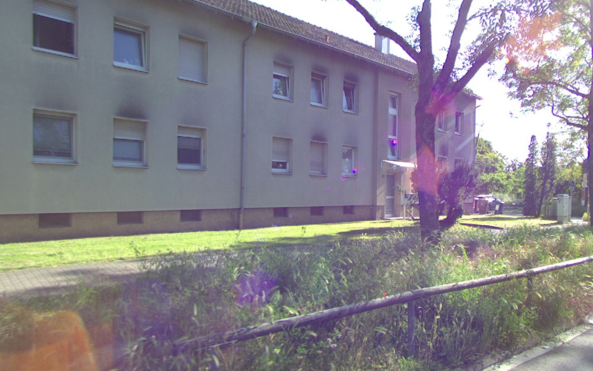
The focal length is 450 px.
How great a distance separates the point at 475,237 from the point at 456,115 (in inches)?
856

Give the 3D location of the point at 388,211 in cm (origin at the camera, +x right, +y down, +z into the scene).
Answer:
(455, 122, 2210)

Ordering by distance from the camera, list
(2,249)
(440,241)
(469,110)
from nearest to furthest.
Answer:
(440,241) → (2,249) → (469,110)

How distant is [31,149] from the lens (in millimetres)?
11695

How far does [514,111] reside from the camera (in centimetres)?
2132

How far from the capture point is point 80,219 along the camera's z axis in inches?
491

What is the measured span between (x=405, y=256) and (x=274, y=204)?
10.4 meters

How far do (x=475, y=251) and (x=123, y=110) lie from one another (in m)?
10.2

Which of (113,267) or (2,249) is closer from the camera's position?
(113,267)

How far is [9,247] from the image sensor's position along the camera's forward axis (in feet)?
31.7

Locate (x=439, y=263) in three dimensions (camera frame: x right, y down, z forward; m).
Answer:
(2.13, 1.12, 6.63)

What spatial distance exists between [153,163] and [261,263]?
7.96 metres

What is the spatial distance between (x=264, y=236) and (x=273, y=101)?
248 inches

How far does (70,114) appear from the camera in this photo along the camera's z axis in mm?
12463

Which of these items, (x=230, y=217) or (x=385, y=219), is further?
(x=385, y=219)

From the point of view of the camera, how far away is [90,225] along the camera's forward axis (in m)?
12.6

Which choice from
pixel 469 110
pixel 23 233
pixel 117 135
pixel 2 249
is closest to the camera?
pixel 2 249

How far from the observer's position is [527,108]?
20973mm

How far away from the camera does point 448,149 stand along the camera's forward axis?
1020 inches

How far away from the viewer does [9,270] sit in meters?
7.57

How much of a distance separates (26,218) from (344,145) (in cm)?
1264

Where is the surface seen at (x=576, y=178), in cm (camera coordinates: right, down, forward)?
(2935, -66, 4629)

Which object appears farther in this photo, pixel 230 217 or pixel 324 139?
pixel 324 139
